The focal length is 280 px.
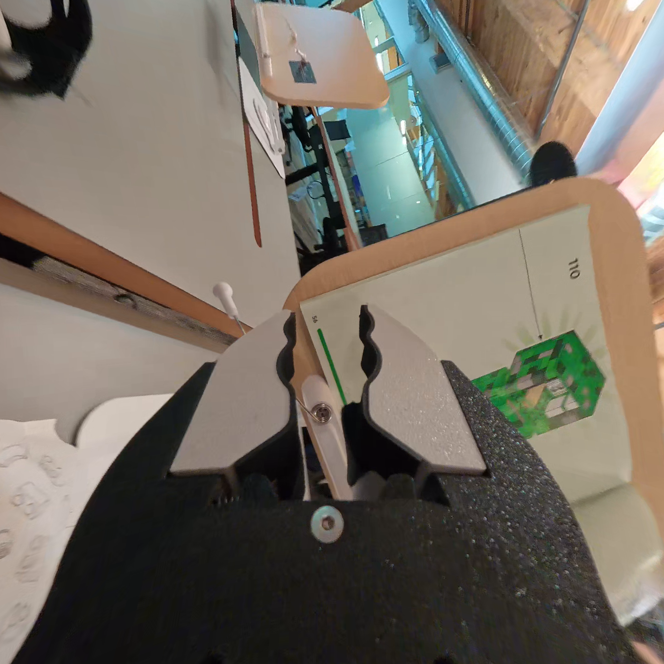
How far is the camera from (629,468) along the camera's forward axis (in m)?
0.192

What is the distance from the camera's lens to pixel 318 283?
0.522ft

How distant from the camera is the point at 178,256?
252mm

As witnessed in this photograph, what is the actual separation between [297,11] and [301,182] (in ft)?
10.219

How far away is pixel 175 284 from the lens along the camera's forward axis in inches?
9.41

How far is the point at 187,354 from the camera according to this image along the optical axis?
0.294 m

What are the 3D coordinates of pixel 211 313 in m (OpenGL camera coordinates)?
(-0.126, 0.019, -0.290)

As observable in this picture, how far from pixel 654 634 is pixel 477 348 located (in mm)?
4376

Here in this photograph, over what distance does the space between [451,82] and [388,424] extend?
6.661 m

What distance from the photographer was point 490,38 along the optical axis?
4.323m

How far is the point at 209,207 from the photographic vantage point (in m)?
0.326

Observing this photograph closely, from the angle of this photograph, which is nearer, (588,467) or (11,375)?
(11,375)

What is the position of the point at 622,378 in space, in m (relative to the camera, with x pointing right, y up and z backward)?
(0.191, -0.031, -0.183)

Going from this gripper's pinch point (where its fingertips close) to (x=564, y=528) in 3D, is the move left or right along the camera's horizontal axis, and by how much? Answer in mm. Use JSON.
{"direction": "right", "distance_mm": 45}

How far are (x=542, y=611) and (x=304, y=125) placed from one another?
4531 mm

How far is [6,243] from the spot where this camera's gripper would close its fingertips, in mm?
213

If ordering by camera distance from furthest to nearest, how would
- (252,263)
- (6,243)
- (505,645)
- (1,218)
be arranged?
(252,263), (6,243), (1,218), (505,645)

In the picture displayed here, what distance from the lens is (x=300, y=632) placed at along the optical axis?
0.039 metres

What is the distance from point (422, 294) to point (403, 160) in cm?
552.5

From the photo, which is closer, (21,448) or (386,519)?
(386,519)

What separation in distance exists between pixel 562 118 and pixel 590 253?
4907mm

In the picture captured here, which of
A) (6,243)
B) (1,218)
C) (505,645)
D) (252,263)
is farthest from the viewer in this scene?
(252,263)

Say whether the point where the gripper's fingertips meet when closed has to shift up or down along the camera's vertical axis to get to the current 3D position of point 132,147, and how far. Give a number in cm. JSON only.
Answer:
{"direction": "up", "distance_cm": 14.7}

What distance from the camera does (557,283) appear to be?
0.169m

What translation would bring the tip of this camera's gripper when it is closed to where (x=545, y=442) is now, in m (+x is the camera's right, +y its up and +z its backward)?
(0.141, -0.082, -0.038)

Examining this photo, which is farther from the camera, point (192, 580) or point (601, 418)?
point (601, 418)

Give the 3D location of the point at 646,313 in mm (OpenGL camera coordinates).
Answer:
(202, 12, -179)
